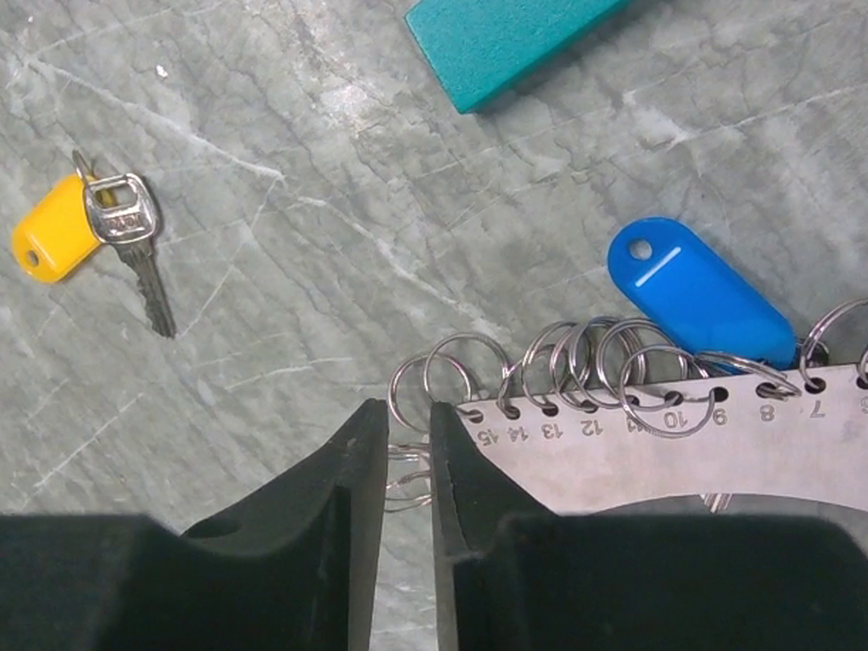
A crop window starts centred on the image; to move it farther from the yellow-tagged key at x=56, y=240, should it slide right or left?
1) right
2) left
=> 1
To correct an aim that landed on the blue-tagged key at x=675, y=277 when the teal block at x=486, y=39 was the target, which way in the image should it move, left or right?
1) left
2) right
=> 1
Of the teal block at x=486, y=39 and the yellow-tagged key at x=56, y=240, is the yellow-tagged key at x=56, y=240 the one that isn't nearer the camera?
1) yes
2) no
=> 1
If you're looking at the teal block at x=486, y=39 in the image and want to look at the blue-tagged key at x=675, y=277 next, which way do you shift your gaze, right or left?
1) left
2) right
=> 2
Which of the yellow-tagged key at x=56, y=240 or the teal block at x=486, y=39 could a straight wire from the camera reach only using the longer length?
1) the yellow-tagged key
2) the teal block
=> 1
